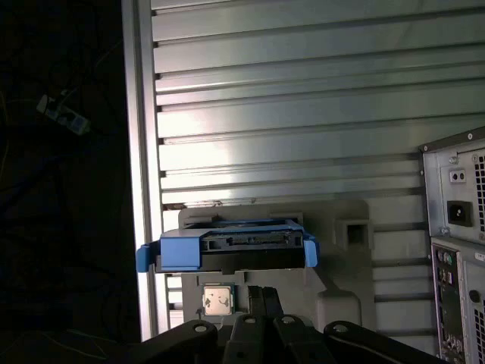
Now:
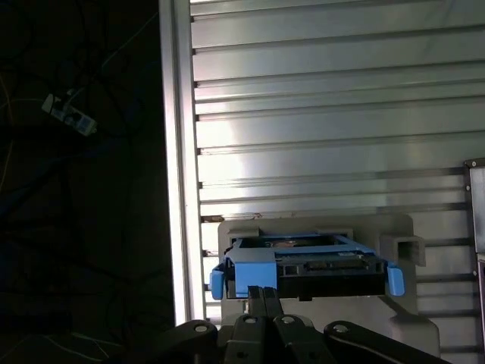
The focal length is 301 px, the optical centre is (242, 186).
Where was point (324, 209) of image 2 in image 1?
[282, 196]
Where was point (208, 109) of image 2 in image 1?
[169, 100]
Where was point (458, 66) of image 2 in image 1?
[412, 53]
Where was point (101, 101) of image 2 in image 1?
[94, 101]
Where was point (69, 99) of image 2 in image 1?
[62, 99]
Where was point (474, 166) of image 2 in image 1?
[426, 151]
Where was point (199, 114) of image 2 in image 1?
[161, 105]
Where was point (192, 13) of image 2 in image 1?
[153, 7]
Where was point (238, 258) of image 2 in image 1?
[166, 235]
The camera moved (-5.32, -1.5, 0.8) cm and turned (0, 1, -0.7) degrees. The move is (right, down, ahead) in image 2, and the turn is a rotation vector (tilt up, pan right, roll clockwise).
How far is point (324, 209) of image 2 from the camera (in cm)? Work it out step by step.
Same point in image 1: (282, 196)
Lens distortion: small
Corrected for the turn = (282, 196) rotated by (0, -1, 0.7) degrees = (277, 196)
Shift in x = 277 − 324 = -47 px
Pixels from centre = 277 − 242 = 35 px
Depth = (focal length × move right − pixels from centre × move ahead) ÷ shift = (301 × (-5.32) − 35 × 0.8) ÷ (-47) = (-1601.32 − 28) ÷ (-47) = -1629.32 ÷ (-47) = 34.7 cm
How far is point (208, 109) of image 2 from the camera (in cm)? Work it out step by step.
Same point in image 1: (169, 100)
Lens distortion: small
Corrected for the turn = (169, 100) rotated by (0, -1, 0.7) degrees = (164, 99)
Shift in x = 164 − 208 = -44 px
Pixels from centre = 164 − 242 = -78 px
Depth = (focal length × move right − pixels from centre × move ahead) ÷ shift = (301 × (-5.32) − (-78) × 0.8) ÷ (-44) = (-1601.32 − (-62.4)) ÷ (-44) = -1538.92 ÷ (-44) = 35.0 cm
